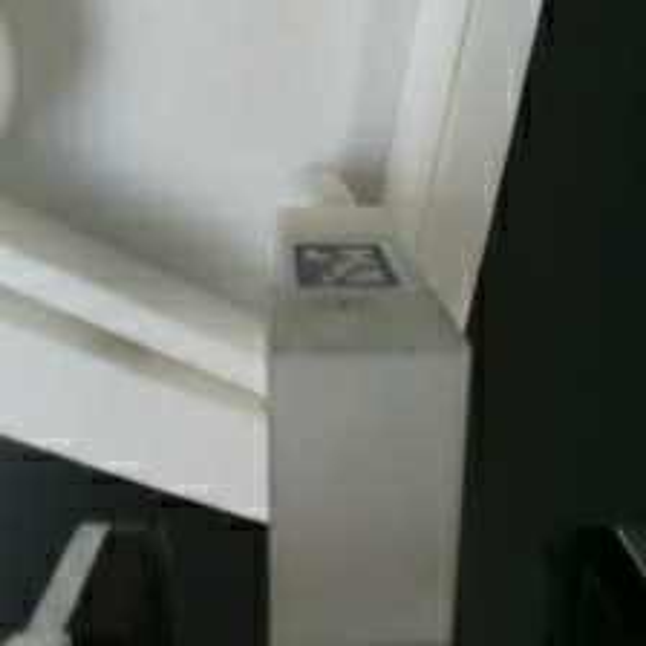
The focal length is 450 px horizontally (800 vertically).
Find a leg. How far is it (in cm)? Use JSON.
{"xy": [367, 405], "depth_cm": 7.4}
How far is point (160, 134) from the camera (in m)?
0.147
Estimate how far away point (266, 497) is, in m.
0.147
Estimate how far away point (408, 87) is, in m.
0.152
